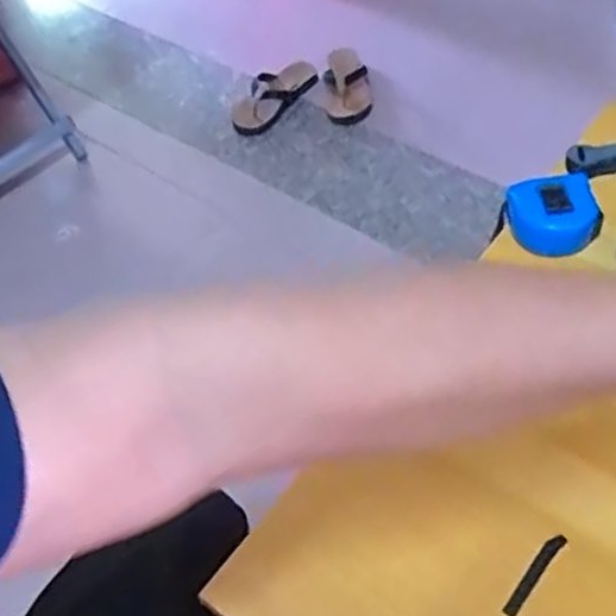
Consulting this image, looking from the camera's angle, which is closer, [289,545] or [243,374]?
[243,374]

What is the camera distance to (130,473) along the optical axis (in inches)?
10.39

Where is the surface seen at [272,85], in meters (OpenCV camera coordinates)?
(-0.072, -0.463, 1.650)

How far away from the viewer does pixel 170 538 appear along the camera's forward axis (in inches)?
23.90

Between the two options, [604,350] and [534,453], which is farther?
[534,453]

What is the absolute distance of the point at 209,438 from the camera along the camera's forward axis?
0.273 meters

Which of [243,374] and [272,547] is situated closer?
[243,374]

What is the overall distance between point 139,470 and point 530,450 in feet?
1.087

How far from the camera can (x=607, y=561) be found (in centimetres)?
48.5

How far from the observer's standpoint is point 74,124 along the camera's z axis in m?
1.565

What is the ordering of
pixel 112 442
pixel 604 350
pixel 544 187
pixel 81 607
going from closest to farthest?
pixel 112 442 → pixel 604 350 → pixel 81 607 → pixel 544 187

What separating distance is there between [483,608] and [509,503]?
0.066 m

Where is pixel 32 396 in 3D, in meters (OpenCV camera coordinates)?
(-0.083, 0.027, 0.248)

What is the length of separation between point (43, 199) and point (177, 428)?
1.423 meters

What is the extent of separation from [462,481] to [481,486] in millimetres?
13

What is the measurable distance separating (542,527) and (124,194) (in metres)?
1.281

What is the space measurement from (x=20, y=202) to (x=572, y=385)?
1437mm

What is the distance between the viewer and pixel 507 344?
0.292m

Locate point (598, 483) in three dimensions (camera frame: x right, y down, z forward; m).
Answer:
(0.186, 0.112, 0.511)

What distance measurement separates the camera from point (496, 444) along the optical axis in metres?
0.527

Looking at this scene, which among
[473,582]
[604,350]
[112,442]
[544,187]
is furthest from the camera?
[544,187]

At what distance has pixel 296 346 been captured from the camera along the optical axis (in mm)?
275

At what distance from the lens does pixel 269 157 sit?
4.914 ft
